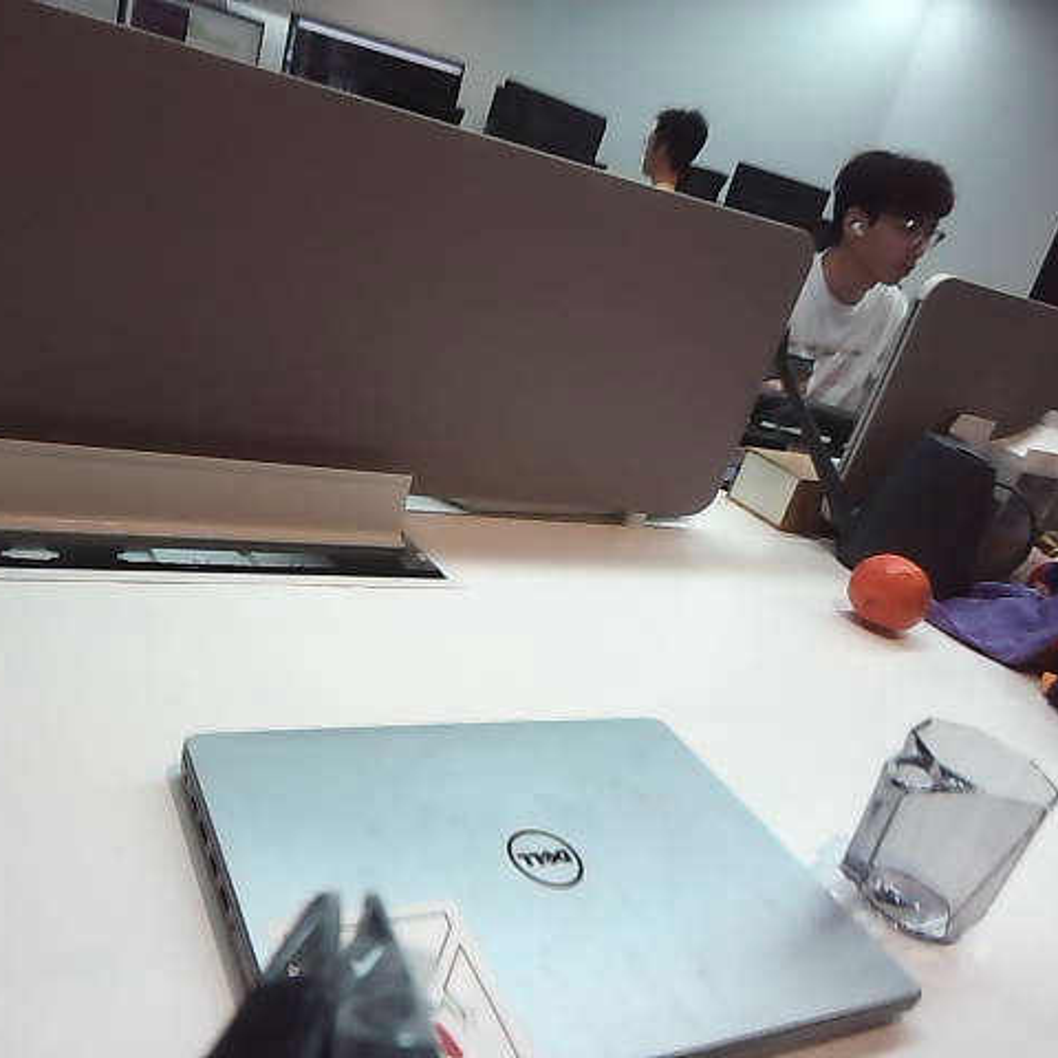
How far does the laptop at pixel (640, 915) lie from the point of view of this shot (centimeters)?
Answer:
49.0 centimeters
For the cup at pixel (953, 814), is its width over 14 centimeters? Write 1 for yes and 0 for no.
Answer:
0
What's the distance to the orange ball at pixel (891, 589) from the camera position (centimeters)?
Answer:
99.1 centimeters
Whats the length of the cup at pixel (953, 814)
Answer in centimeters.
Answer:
12.2 centimeters
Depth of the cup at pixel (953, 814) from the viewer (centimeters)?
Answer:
53.6 centimeters
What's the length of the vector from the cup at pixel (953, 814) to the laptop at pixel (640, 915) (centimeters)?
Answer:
18.5 centimeters
